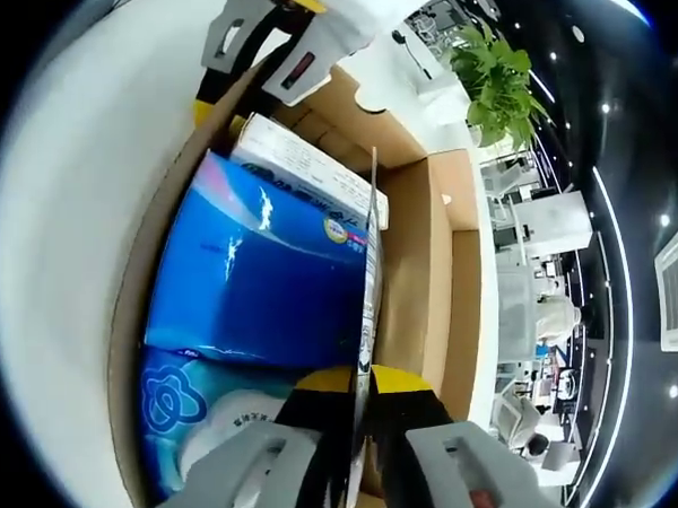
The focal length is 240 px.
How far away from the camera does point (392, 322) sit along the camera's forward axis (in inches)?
6.00

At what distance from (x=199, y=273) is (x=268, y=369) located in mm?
56

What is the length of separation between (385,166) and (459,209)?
12.0 centimetres

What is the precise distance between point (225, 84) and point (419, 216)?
16.0 centimetres

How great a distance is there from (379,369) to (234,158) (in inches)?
4.85

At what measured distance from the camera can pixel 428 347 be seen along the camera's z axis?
0.495 ft

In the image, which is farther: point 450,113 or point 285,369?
point 450,113

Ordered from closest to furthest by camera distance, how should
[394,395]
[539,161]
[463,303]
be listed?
[394,395] < [463,303] < [539,161]

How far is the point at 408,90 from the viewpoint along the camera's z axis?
1.547 feet

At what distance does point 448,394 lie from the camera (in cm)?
22.3

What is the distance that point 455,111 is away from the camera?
48.0 cm

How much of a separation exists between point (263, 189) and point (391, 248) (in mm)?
103

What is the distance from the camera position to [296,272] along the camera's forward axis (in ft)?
0.381

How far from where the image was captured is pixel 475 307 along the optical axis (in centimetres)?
25.2

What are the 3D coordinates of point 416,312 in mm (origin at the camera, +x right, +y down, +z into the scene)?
(50, 38, 146)

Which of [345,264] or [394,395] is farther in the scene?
[345,264]

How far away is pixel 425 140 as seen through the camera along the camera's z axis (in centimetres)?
45.3

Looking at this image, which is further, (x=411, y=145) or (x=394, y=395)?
(x=411, y=145)

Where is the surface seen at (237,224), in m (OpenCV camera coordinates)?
(-0.045, -0.013, 0.099)

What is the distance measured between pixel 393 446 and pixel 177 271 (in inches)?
3.95

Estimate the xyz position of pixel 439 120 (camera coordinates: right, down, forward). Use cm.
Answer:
(26.8, -36.9, 53.7)

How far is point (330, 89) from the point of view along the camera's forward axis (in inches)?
5.59

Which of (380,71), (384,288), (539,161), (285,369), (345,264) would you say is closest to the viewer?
(285,369)
